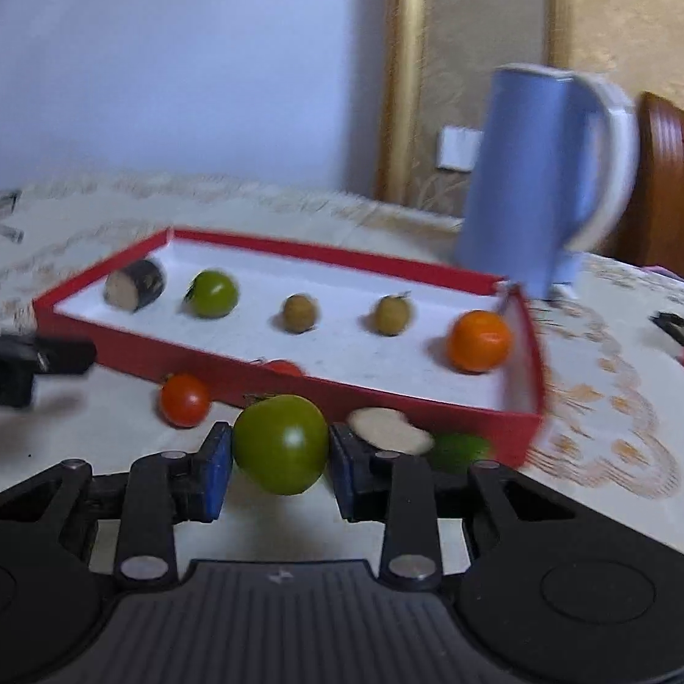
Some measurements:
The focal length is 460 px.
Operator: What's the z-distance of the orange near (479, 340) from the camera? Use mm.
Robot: 270 millimetres
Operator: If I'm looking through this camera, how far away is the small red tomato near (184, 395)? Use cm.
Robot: 22.3 centimetres
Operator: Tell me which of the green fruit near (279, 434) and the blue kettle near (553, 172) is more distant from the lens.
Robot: The blue kettle
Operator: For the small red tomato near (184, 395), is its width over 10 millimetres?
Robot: Yep
